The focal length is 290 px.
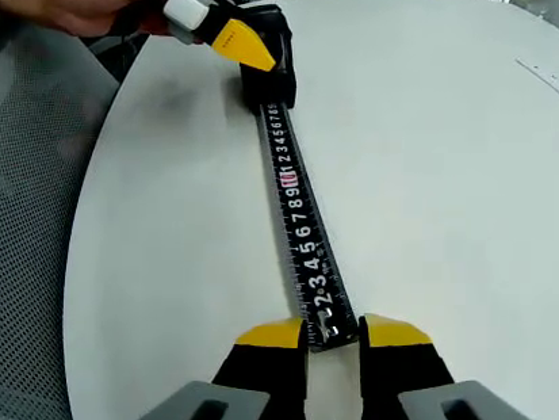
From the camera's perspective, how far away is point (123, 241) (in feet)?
0.604

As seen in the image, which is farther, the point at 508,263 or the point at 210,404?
the point at 508,263

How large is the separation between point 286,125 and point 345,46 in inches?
7.59

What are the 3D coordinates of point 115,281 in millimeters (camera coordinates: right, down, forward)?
(-111, 49, 166)

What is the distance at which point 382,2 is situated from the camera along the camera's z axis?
1.486ft

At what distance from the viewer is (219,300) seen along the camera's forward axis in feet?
0.501

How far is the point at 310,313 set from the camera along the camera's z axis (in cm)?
12.0

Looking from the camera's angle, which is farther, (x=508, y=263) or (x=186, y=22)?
(x=186, y=22)

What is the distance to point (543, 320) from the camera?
10.6 centimetres

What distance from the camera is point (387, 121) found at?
0.722 feet

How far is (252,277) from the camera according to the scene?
159 millimetres

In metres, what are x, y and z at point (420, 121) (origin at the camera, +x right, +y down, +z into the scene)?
(0.119, -0.075, 0.216)

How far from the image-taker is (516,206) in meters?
0.153

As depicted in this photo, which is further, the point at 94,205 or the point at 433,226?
the point at 94,205

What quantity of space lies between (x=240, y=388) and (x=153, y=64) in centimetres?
43.7

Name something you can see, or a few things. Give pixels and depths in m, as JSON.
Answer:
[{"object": "case", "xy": [270, 90], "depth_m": 0.222}, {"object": "blade", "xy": [294, 210], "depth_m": 0.161}]

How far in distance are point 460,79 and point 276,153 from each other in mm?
239

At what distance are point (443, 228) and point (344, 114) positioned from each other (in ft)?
0.422
